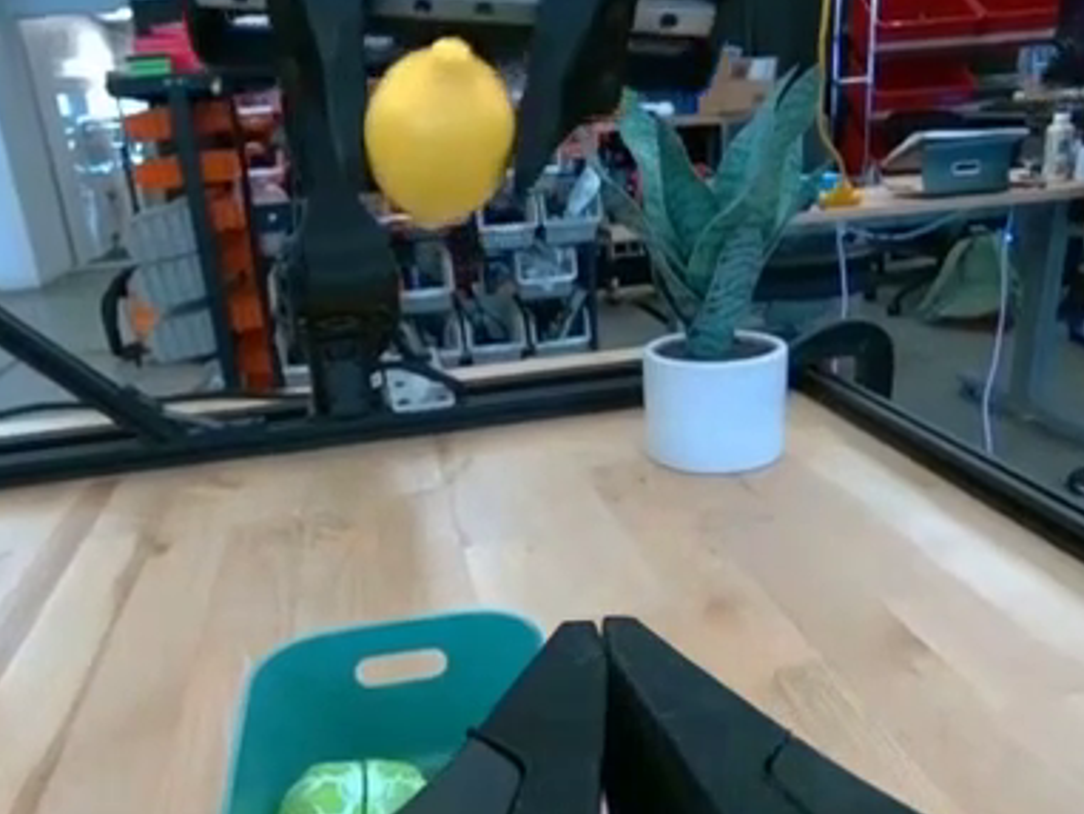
Say the depth of the yellow lemon. Tell me briefly. -> That's 9.9in.
is the yellow lemon thinner than 3.2in across
True or false? -> True.
Checking: how far is the green fruit @ (345, 795) from the yellow lemon @ (439, 109)? Tell me briefly. -> My estimate is 7.9in.
How far into the scene is the green fruit, counting from the camera? Tell me briefly. -> Estimated at 11.0in.
